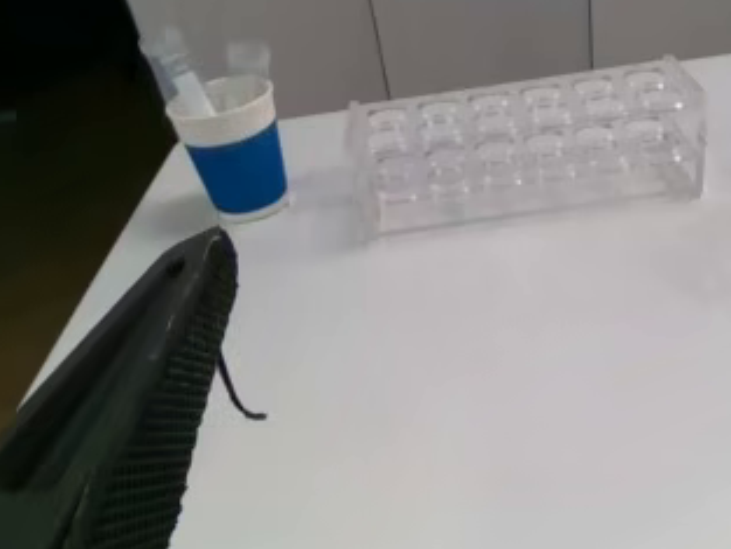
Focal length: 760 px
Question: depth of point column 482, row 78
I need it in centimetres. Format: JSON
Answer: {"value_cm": 143.7}

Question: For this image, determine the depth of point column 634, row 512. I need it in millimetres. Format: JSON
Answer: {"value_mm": 311}

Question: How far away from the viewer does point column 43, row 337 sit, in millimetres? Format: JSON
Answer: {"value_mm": 1937}

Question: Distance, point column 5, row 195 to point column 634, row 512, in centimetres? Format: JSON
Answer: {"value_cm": 273.6}

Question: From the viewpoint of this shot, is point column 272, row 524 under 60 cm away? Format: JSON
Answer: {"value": true}

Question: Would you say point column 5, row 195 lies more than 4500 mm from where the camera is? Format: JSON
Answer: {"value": false}

